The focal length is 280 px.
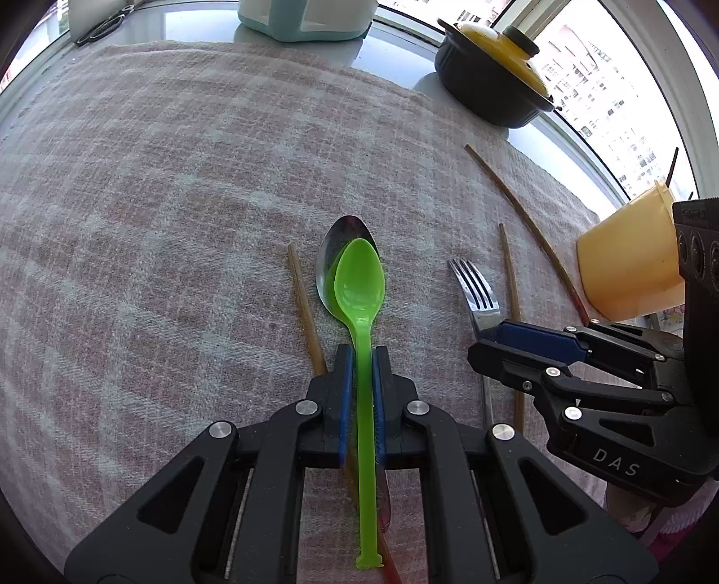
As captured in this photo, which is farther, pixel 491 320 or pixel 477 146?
pixel 477 146

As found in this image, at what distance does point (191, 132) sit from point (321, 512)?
0.25 metres

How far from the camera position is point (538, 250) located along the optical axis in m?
0.24

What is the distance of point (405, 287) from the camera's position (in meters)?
0.17

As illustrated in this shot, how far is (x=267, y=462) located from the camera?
56 mm

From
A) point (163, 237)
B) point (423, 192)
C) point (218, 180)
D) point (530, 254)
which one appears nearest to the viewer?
point (163, 237)

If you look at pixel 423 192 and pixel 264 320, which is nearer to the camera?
pixel 264 320

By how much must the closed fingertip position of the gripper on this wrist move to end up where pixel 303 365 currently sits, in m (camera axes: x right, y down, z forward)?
(-0.028, 0.003, 0.004)

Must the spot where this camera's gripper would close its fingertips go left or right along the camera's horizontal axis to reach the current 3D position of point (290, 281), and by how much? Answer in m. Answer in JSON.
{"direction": "left", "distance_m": 0.037}

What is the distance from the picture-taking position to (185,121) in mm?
148

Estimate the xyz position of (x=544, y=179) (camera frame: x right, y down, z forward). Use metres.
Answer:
(0.270, -0.161, 0.314)

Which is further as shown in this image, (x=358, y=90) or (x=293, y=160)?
(x=358, y=90)

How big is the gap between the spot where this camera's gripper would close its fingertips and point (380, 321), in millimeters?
32

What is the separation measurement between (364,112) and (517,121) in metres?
0.22

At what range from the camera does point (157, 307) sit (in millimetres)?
115

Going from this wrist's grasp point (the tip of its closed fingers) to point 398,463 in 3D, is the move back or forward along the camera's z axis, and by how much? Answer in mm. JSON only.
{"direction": "back", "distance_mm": 62}

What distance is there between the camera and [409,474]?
0.13 m

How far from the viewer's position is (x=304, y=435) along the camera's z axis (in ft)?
0.23

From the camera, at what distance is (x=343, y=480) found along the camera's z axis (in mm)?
118

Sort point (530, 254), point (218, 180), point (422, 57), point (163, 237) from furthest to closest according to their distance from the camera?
point (422, 57)
point (530, 254)
point (218, 180)
point (163, 237)

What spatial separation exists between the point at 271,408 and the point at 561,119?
0.74m

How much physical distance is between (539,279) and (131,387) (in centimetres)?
32.3

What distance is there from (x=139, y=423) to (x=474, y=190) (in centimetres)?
30.1

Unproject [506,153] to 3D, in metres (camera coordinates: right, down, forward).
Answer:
(0.191, -0.177, 0.291)

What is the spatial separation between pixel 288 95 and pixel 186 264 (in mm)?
168

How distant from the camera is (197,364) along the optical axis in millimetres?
115

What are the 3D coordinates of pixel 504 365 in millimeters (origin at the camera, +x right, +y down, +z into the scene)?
(72, 37, 122)
